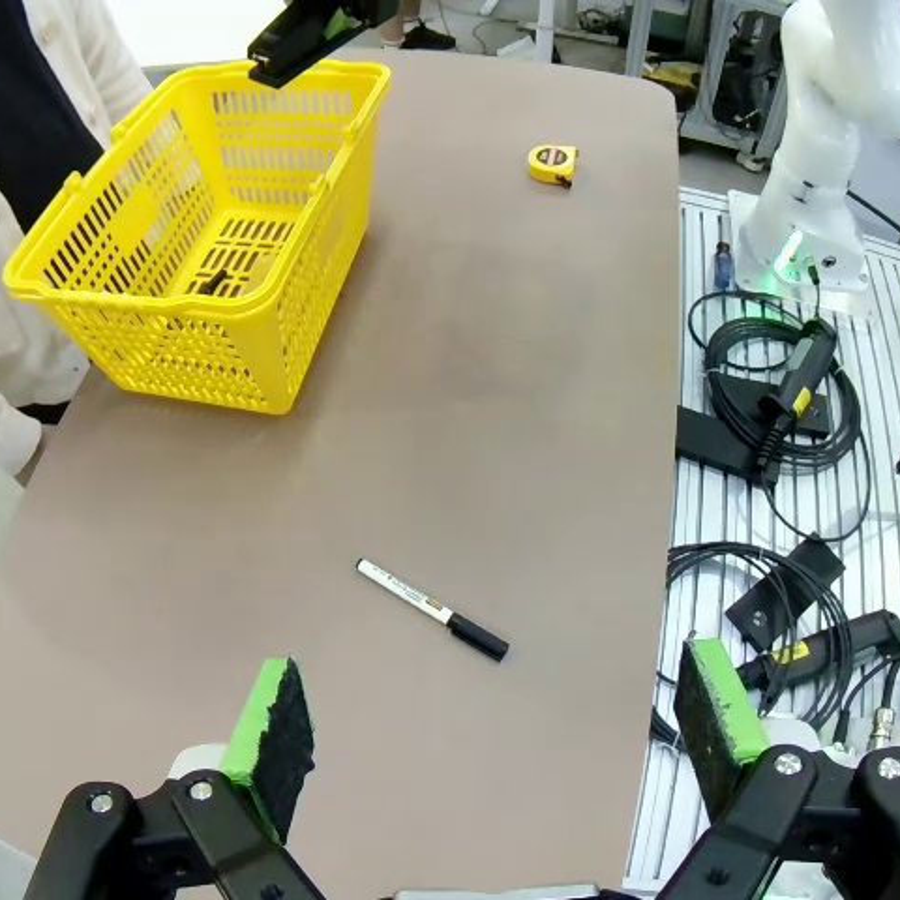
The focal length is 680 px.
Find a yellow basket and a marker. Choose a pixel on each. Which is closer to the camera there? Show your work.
Yellow basket: at (231, 169), depth ≈ 71.0 cm
Marker: at (464, 629), depth ≈ 50.3 cm
Depths: 50.3 < 71.0
Closer to the camera: marker
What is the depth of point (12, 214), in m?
0.545
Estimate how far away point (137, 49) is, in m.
1.084
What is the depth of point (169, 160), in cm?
63.3
